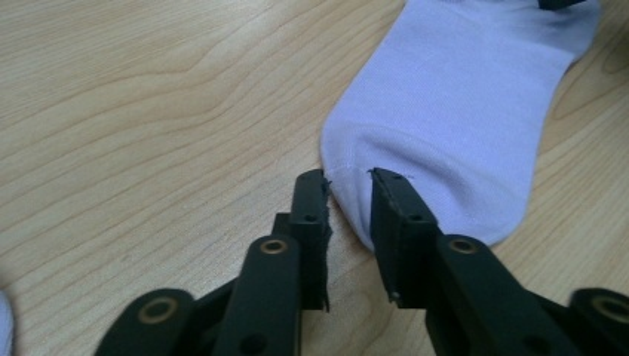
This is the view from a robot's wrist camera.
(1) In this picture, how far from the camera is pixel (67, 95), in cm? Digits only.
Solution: 12.8
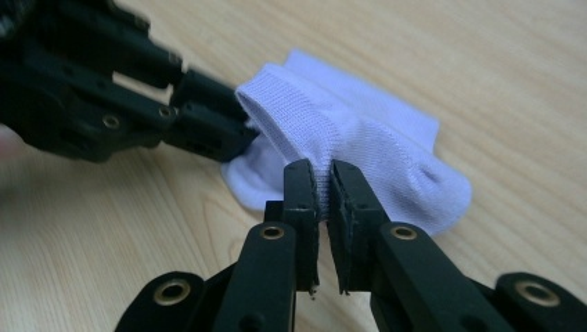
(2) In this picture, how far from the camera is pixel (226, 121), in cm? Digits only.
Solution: 14.3
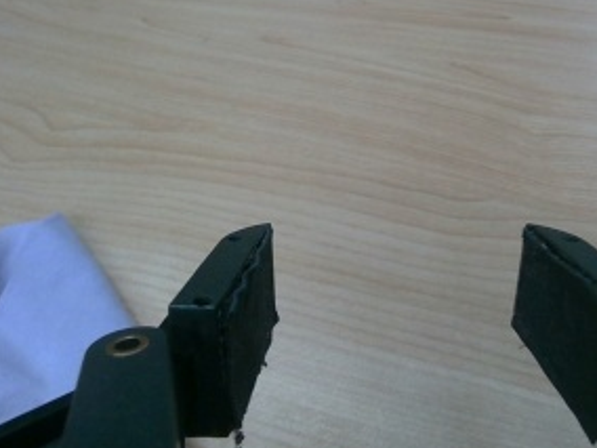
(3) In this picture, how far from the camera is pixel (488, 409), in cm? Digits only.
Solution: 13.2
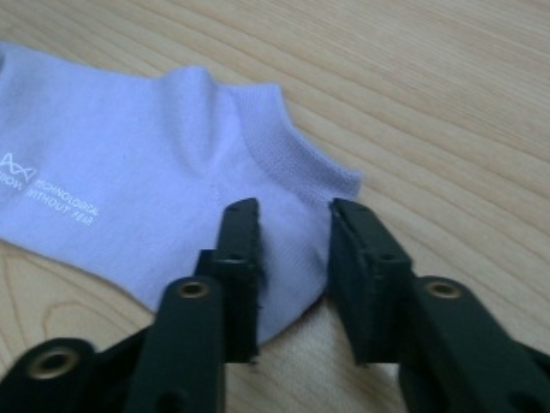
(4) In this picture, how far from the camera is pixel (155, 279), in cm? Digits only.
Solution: 9.3
